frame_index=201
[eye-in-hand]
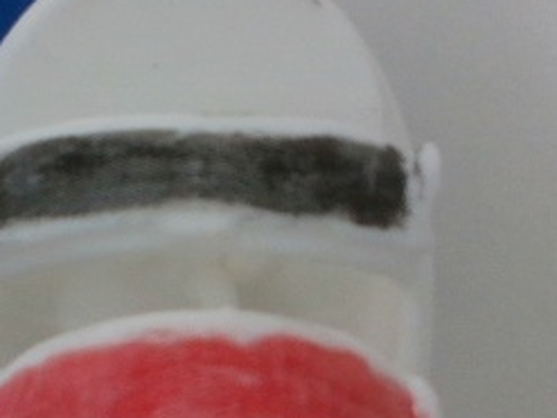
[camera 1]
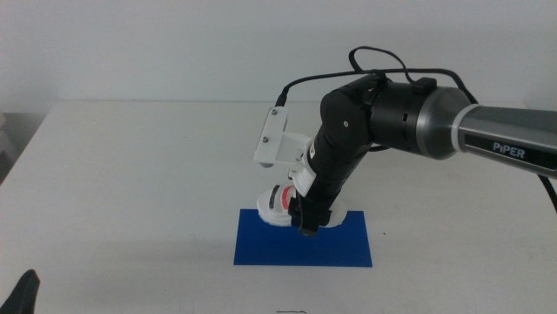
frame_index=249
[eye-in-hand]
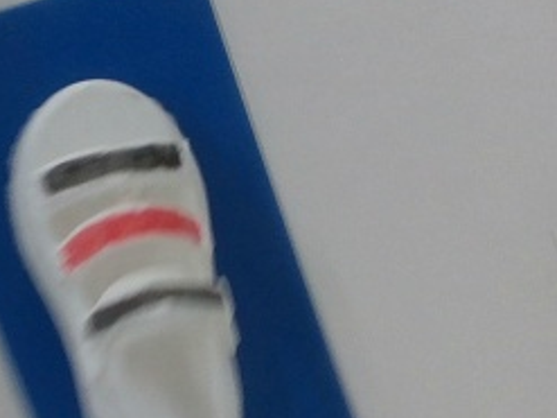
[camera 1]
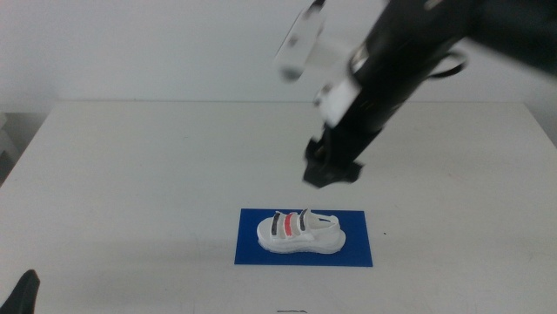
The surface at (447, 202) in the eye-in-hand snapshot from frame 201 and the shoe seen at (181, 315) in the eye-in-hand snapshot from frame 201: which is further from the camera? the surface at (447, 202) in the eye-in-hand snapshot from frame 201
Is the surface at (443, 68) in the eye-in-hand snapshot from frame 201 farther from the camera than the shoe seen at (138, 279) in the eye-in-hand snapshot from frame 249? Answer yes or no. no
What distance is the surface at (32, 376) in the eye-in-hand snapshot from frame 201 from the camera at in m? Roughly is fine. 0.09 m
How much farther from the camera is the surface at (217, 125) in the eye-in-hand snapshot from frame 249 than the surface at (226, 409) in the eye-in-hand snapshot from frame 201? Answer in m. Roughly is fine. 0.23 m
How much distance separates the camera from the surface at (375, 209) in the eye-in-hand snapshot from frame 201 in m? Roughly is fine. 0.10 m
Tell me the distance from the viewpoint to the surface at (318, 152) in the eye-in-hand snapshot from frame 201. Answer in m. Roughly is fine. 0.10 m
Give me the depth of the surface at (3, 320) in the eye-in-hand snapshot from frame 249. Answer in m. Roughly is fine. 0.30 m
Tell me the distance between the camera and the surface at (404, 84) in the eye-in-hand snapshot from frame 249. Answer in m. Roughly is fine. 0.34 m
